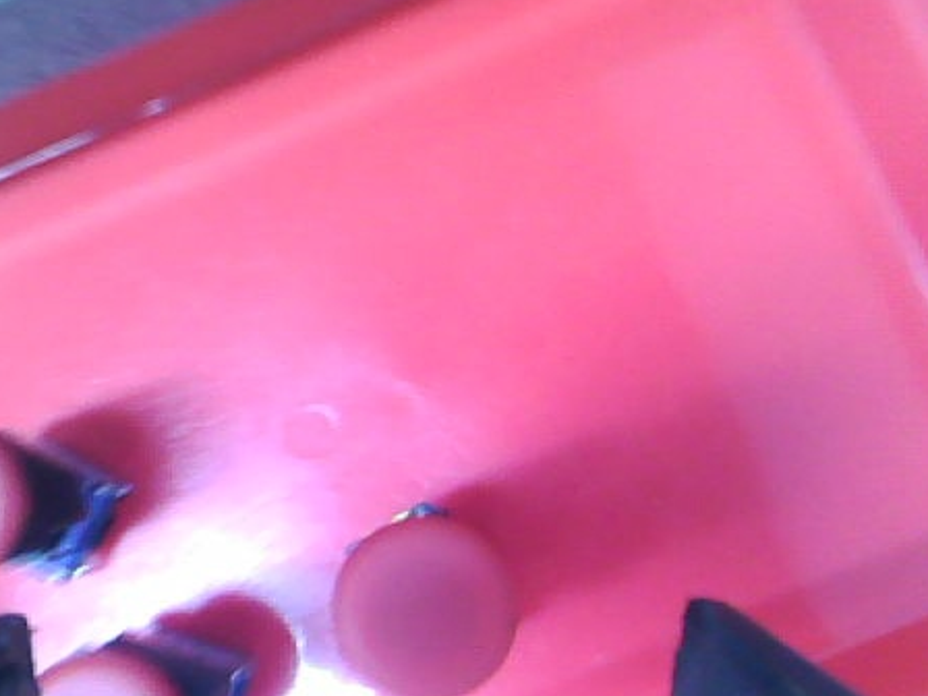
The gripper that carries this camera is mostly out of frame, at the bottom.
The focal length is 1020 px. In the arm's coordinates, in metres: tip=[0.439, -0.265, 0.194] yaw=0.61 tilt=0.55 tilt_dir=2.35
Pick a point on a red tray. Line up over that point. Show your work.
Red tray: pixel (614, 255)
Going straight down, the gripper lands at: (422, 644)
Gap right in the image ≈ 0.055 m
Gap up in the image ≈ 0.104 m
Image right, in the arm's axes = (cos(yaw), sin(yaw)) = (cos(0.61), sin(0.61)) = (0.820, 0.573)
Image up, in the arm's axes = (-sin(yaw), cos(yaw)) = (-0.573, 0.820)
Move = gap right × image right + gap up × image up = 0.055 × (0.820, 0.573) + 0.104 × (-0.573, 0.820) = (-0.014, 0.117) m
Target = tip + move = (0.439, -0.265) + (-0.014, 0.117) = (0.425, -0.148) m
Length of the move = √((-0.014)² + 0.117²) = 0.118 m
Lined up already (within 0.02 m)? 0.118 ≥ 0.02, so no
